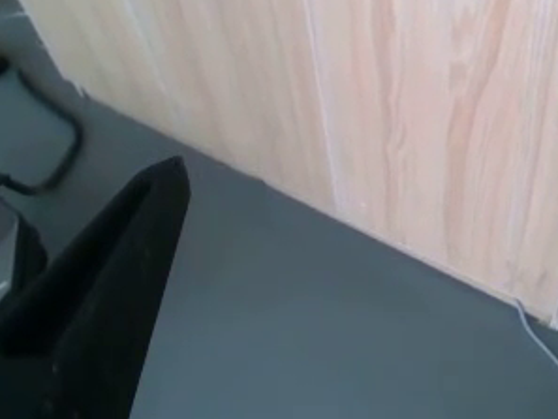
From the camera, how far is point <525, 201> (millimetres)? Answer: 784 millimetres.
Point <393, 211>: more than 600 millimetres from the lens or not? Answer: Yes.
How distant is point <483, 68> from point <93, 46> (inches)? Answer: 31.5 inches.
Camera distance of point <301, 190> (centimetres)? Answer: 111.3 centimetres.
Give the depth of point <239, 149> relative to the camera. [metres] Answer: 1.145 metres.
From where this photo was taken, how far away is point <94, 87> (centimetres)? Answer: 133.8 centimetres.
